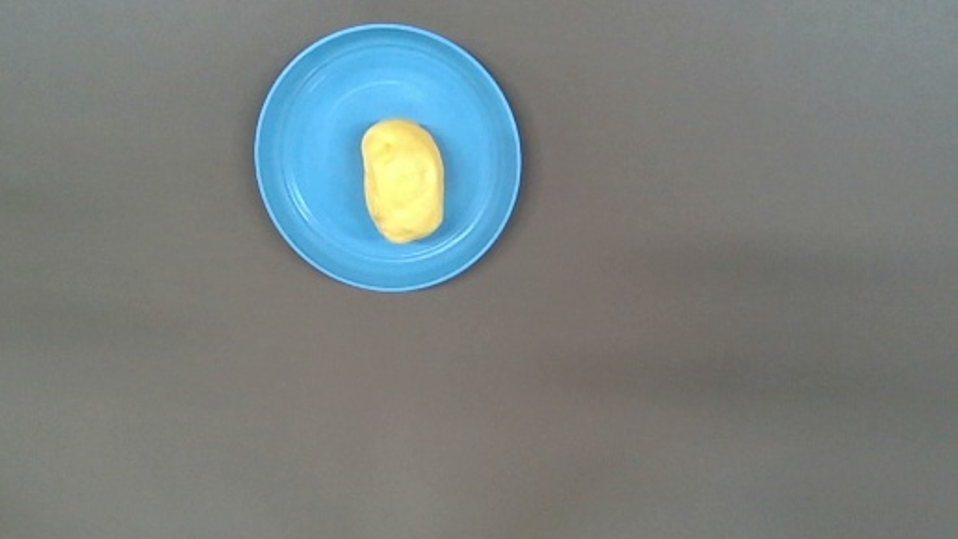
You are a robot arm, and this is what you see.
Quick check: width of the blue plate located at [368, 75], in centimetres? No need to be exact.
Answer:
The width of the blue plate located at [368, 75] is 20 centimetres.
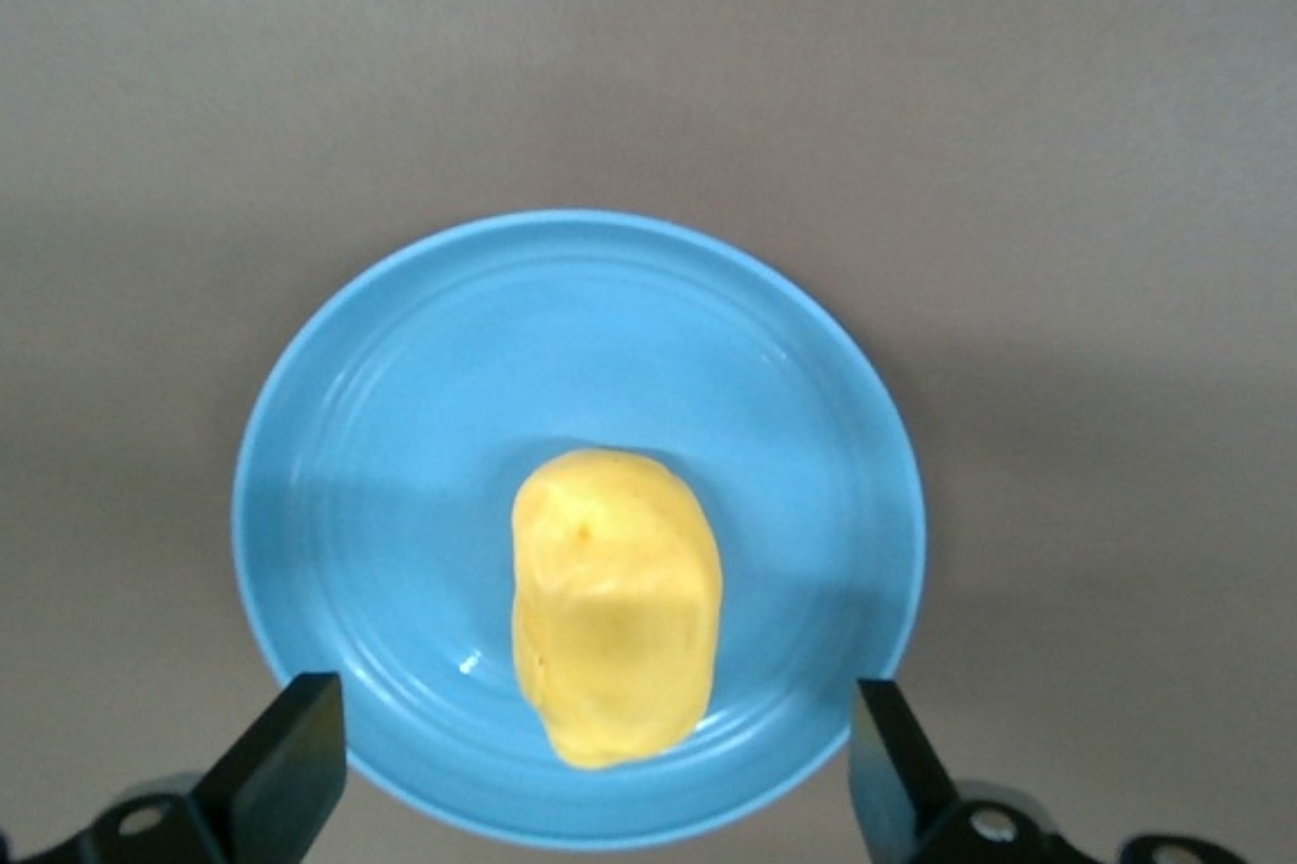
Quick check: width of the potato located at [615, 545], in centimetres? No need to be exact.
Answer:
The width of the potato located at [615, 545] is 6 centimetres.
